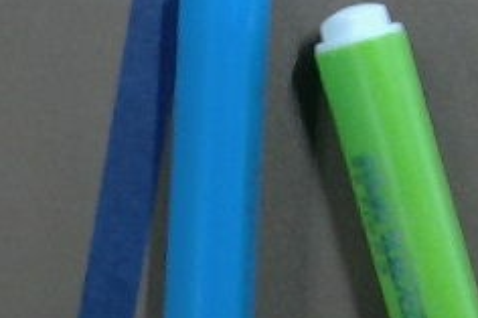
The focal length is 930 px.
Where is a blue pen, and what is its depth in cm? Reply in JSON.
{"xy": [221, 47], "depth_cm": 15.5}
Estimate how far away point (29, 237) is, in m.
0.170
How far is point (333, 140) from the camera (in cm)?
17.0
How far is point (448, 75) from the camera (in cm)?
17.0
